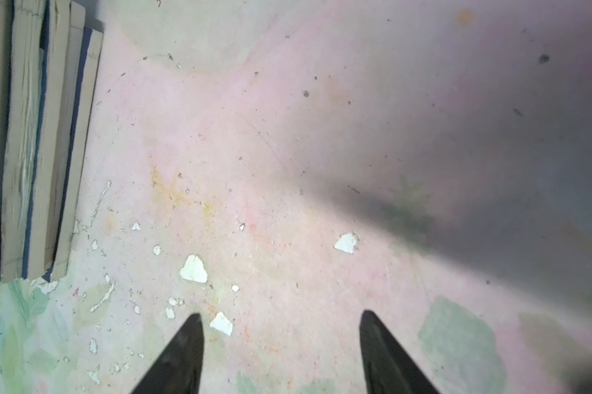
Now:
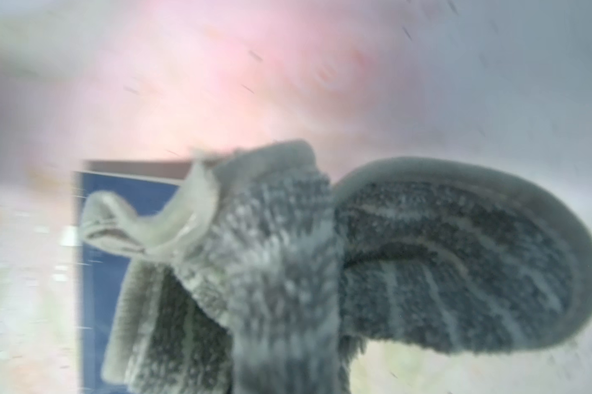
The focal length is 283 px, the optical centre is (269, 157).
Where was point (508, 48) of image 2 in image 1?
out of view
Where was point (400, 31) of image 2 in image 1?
out of view
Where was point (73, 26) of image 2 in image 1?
[237, 5]
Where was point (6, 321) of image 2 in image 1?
[103, 342]
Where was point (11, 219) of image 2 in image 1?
[125, 230]
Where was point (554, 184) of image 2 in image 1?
out of view
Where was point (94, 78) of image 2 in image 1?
[254, 75]
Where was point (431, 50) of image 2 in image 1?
out of view
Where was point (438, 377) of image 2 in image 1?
out of view
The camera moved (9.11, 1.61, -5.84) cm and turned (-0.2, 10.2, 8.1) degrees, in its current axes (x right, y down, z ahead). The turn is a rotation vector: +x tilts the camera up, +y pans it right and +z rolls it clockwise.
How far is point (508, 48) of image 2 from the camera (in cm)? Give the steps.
In image 1: out of view, so can't triangulate
Estimated depth ≈ 15.7 cm
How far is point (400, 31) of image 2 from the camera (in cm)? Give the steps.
In image 1: out of view, so can't triangulate
Estimated depth ≈ 16.8 cm
